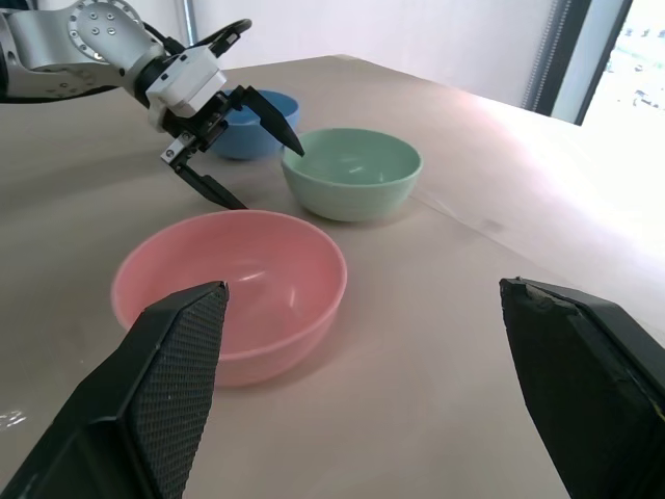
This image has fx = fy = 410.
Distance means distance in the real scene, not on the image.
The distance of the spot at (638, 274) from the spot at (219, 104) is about 36.9 centimetres.
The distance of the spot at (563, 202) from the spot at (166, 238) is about 38.9 centimetres.
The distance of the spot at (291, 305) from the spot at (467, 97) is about 62.4 centimetres.
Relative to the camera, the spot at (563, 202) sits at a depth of 42.6 centimetres.
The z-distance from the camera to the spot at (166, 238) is 26.6 centimetres.
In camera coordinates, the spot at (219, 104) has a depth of 33.9 centimetres.
